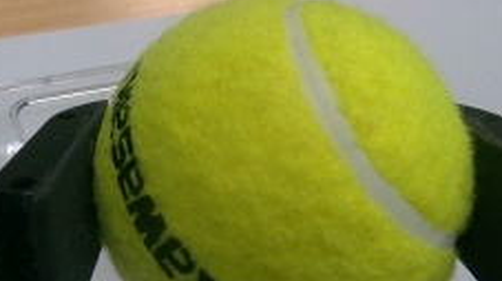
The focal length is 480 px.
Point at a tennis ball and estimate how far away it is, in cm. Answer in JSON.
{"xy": [284, 149], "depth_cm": 7.0}
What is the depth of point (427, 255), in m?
0.08
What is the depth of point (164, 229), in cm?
7.8
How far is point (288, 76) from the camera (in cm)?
7.2
